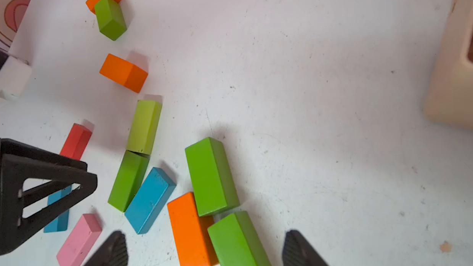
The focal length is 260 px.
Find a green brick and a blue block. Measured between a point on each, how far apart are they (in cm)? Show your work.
Green brick: at (134, 163), depth: about 29.9 cm
Blue block: at (155, 191), depth: about 27.6 cm
Difference in the image plane: about 3.7 cm
Depth difference = 29.9 - 27.6 = 2.3 cm
Straight-line distance = sqrt(difference in the image plane^2 + depth difference^2) = sqrt(3.7^2 + 2.3^2) = 4.4 cm
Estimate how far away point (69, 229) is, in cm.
33.9
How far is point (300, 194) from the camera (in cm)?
21.8
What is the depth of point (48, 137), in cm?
42.4
